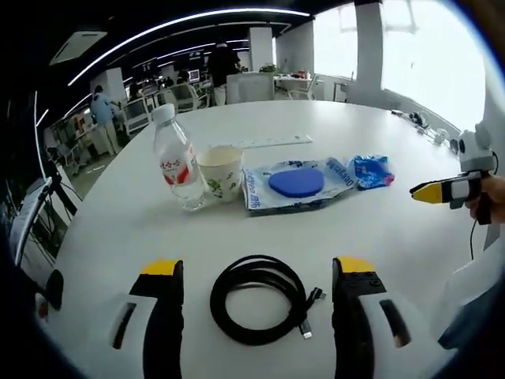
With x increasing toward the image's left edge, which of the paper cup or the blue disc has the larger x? the paper cup
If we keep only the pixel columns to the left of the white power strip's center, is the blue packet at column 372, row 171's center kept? no
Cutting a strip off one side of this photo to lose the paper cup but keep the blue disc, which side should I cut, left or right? left
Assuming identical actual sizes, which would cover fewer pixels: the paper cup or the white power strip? the white power strip
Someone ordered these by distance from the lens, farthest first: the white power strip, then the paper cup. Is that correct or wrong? correct
